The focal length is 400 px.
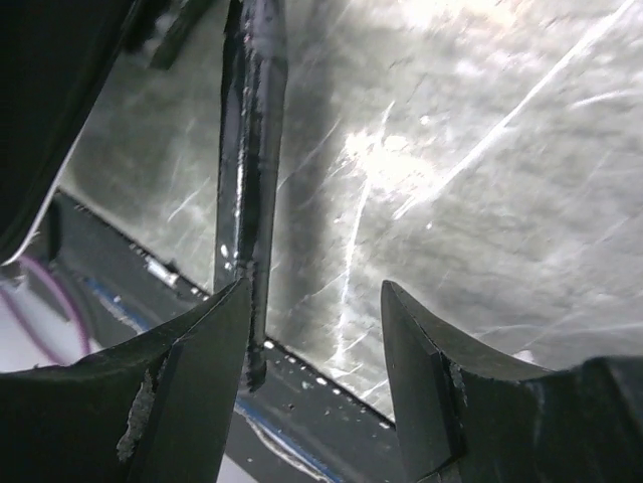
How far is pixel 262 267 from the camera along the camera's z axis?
177 millimetres

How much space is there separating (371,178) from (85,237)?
246mm

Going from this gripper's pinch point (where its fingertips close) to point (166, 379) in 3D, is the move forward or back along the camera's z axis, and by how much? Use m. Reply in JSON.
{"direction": "back", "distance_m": 0.075}

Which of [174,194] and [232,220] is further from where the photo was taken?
[174,194]

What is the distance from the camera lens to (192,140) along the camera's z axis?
0.22m

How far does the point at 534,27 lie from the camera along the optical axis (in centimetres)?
13.2

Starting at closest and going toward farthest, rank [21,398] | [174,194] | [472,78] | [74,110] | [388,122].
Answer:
[21,398], [472,78], [388,122], [74,110], [174,194]

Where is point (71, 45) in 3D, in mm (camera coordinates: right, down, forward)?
(-117, -88, 177)

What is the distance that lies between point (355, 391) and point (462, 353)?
150 mm

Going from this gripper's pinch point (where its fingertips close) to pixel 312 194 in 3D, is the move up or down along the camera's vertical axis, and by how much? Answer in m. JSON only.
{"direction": "up", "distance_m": 0.040}

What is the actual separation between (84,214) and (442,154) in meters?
0.27

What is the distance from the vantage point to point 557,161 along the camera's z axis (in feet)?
0.46

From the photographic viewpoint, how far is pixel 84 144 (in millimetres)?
276

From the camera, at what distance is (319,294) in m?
0.21

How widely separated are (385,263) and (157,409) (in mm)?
130

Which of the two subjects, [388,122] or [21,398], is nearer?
[21,398]

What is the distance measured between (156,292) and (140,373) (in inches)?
9.21

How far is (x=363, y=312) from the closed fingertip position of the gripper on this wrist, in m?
0.06

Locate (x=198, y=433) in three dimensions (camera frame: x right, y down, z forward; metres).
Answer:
(-0.030, 0.045, 0.091)

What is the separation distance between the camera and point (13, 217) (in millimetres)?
198

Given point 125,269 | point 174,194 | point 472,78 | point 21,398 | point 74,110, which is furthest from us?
point 125,269

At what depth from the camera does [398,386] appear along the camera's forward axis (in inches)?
4.37

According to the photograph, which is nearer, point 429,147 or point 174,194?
point 429,147

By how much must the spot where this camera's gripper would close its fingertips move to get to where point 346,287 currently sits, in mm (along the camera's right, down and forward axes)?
(14, 6, 51)

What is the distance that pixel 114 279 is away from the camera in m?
0.30

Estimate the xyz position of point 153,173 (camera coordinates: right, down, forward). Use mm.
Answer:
(-111, -42, 249)

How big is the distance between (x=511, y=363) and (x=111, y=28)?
0.20 meters
